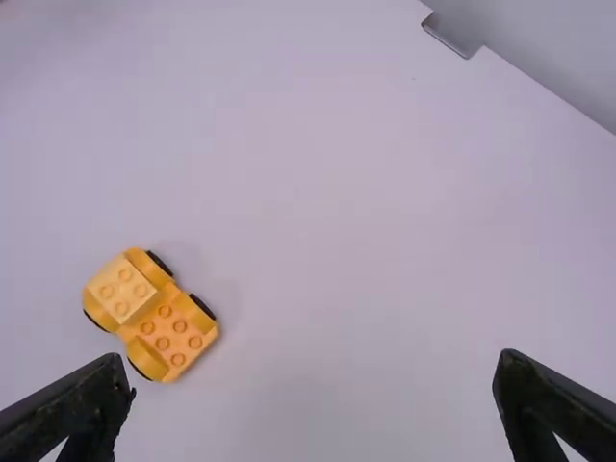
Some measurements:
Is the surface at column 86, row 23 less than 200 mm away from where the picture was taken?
No
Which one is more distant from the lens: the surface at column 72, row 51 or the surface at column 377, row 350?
The surface at column 72, row 51
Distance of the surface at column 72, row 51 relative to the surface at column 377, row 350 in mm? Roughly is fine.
392 mm
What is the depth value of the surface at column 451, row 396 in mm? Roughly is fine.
283 mm
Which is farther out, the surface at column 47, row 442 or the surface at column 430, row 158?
The surface at column 430, row 158
